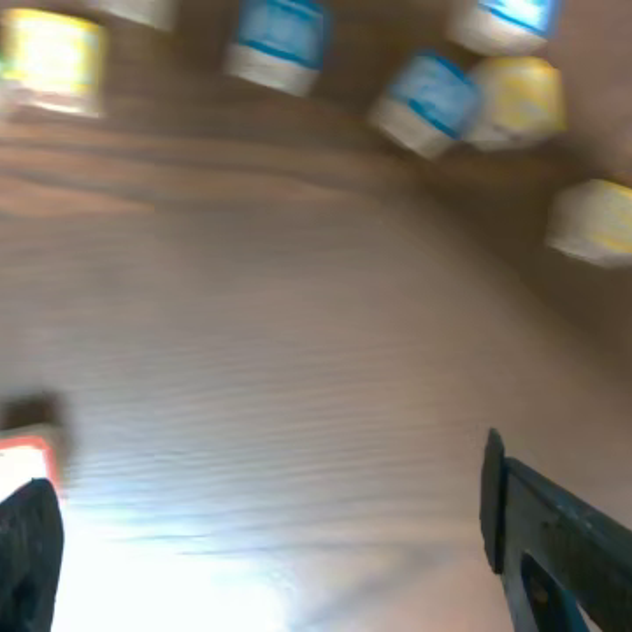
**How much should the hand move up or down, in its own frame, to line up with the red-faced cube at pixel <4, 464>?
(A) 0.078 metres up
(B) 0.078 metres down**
(B)

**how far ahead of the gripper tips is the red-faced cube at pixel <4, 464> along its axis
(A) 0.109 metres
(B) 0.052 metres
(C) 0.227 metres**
(A)

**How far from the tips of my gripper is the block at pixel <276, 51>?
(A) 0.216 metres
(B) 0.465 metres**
(A)

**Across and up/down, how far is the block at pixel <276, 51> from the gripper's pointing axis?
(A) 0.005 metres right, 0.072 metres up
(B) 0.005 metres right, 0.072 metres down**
(A)

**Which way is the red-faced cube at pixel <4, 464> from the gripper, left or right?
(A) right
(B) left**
(B)

